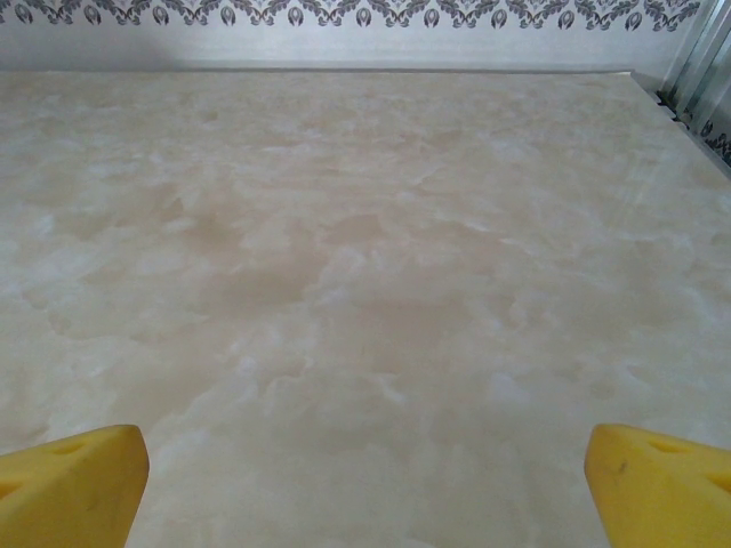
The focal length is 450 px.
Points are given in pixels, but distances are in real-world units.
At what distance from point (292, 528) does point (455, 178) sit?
23.0 cm

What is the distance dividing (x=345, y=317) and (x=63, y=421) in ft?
0.42

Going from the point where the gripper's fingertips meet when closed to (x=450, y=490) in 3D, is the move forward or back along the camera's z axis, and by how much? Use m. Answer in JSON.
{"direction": "forward", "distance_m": 0.073}

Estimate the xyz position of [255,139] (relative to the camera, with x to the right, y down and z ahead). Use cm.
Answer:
(-8.1, -10.3, 33.1)

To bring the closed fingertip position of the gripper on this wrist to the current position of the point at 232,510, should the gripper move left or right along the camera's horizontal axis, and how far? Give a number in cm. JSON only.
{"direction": "left", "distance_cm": 4.9}

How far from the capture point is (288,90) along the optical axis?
38.7 centimetres

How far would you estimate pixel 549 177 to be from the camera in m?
0.30

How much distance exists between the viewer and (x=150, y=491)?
16.5 cm

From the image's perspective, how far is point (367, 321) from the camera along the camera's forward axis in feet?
0.72

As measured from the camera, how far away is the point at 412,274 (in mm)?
241

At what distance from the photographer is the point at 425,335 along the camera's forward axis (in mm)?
215

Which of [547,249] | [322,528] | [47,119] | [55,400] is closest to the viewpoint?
[322,528]

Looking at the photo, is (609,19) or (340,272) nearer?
(340,272)

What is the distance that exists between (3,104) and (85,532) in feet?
1.39

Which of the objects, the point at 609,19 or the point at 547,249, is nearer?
the point at 547,249

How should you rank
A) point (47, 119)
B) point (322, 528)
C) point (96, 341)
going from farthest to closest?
1. point (47, 119)
2. point (96, 341)
3. point (322, 528)

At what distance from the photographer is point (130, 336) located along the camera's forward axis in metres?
0.21

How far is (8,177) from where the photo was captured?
29.6 cm

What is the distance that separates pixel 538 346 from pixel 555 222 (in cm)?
9.7

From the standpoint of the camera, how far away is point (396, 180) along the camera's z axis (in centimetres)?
29.9

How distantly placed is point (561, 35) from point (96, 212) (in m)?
0.41

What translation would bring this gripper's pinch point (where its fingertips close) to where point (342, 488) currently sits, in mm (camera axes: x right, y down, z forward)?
(-9, 43, 73)

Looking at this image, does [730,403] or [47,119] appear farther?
[47,119]

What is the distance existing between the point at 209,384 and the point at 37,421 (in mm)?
69

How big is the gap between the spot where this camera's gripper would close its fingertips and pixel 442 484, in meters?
0.09

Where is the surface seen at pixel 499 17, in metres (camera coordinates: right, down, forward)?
(0.119, -0.231, 0.394)

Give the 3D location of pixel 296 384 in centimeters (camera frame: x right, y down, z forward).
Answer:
(-3.0, 4.6, 19.6)
